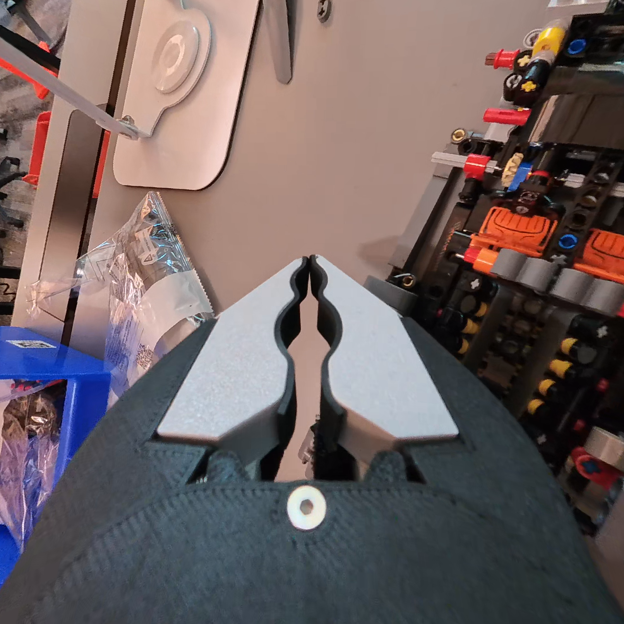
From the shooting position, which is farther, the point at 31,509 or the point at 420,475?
the point at 31,509

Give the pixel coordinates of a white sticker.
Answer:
[31, 344]

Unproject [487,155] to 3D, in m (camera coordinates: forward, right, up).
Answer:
(0.130, 0.075, 0.068)

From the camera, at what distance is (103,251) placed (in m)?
0.27

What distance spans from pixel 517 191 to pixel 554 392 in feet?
0.23

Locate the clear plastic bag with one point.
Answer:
[138, 278]

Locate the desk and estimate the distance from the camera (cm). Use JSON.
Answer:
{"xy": [332, 169], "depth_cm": 18.9}

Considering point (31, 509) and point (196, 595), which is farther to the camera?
point (31, 509)

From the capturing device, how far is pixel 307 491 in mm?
54

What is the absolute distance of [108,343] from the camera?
26.5cm

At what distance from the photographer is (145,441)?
64 mm

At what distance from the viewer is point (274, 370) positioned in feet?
0.26

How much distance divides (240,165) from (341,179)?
89 mm

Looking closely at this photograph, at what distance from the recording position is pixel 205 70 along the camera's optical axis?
0.810 ft

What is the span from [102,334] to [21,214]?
123.90 inches

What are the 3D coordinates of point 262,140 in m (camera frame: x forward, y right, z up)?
(0.218, -0.036, 0.126)

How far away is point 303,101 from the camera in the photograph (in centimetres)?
20.1

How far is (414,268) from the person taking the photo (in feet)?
0.53

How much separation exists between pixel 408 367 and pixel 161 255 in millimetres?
225
